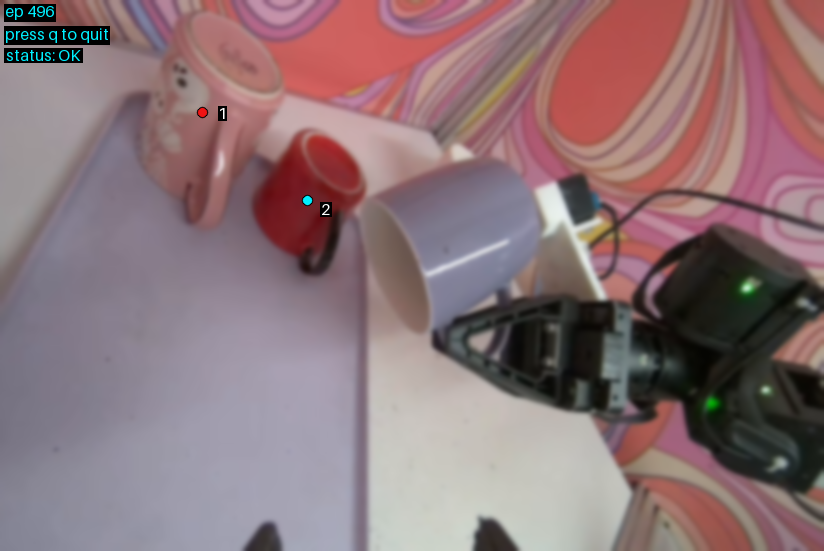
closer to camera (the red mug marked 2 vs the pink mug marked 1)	pink mug
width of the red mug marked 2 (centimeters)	8.2
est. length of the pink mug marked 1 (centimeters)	13.9
